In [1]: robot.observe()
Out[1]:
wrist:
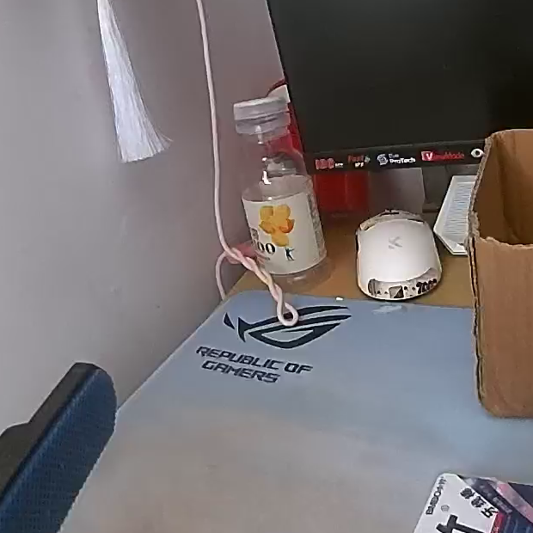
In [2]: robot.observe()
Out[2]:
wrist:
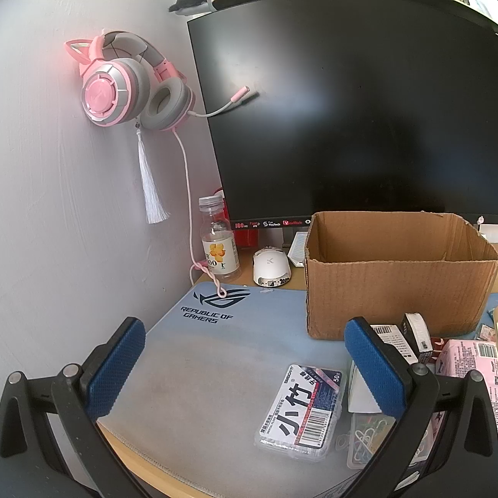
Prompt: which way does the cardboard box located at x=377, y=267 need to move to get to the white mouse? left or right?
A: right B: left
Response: B

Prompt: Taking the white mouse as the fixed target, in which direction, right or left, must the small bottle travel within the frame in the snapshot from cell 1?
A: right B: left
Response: A

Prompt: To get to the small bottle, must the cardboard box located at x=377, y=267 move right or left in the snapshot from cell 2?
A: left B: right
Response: A

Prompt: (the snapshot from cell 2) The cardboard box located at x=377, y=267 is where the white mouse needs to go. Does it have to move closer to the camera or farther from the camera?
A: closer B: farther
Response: A

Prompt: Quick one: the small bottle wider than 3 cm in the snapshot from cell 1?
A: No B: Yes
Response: B

